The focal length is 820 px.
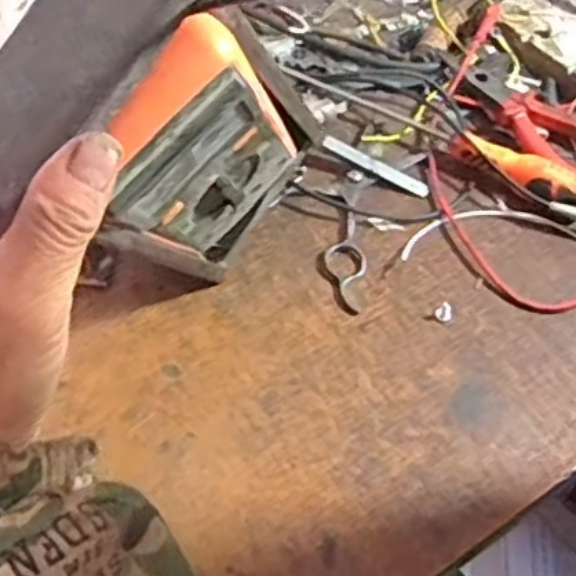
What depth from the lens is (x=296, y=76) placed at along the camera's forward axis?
560 millimetres

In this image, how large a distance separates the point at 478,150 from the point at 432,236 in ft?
0.22

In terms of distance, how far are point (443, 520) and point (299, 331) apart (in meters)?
0.12

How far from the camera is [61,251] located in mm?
264

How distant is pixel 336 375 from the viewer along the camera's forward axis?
0.44 meters

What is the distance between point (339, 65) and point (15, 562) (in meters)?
0.41

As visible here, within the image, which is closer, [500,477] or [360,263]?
[500,477]

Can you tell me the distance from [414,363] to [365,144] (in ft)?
0.53

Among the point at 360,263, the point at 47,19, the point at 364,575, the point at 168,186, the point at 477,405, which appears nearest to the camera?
the point at 47,19

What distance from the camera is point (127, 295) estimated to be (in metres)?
0.45

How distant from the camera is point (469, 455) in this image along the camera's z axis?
0.41 m

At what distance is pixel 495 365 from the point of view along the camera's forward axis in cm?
44.8

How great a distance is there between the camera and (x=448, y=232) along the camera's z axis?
503mm

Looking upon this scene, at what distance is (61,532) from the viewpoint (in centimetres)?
26.1

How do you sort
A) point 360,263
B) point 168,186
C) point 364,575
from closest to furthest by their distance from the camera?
point 168,186
point 364,575
point 360,263

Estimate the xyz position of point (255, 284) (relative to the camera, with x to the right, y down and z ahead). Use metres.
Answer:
(-0.018, -0.002, 0.468)

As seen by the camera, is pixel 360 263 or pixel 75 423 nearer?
pixel 75 423

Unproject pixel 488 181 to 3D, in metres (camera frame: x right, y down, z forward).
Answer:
(0.129, -0.069, 0.525)

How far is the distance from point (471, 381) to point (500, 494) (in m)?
0.06

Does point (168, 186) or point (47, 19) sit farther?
point (168, 186)

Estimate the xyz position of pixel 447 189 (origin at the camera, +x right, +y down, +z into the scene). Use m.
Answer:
(0.103, -0.064, 0.525)

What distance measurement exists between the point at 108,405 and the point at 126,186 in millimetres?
154

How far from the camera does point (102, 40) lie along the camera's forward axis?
10.49 inches
